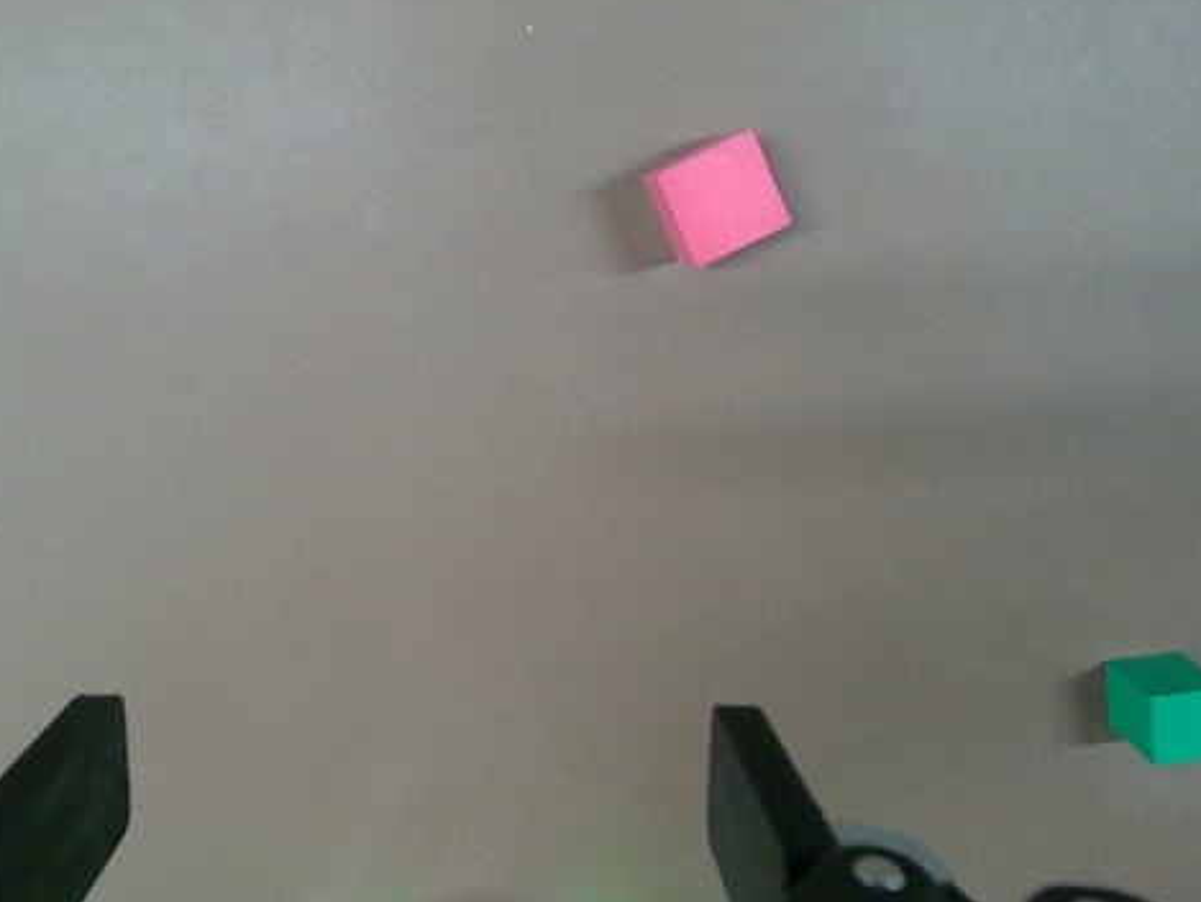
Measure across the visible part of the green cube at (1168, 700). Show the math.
True span ≈ 7.1 cm
Opposite edges: (1166, 653), (1172, 763)
Span in the image = √((1172 − 1166)² + (763 − 653)²) = 110 px
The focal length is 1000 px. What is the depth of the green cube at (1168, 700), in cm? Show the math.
Depth = focal length × true span ÷ span in the image = 1000 × 7.1 ÷ 110 = 64.5 cm
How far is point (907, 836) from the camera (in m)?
0.71
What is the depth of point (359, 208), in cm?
62.9
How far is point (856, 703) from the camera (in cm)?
68.8
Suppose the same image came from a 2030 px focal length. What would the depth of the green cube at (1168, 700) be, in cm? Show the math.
Depth = focal length × true span ÷ span in the image = 2030 × 7.1 ÷ 110 = 131.0 cm
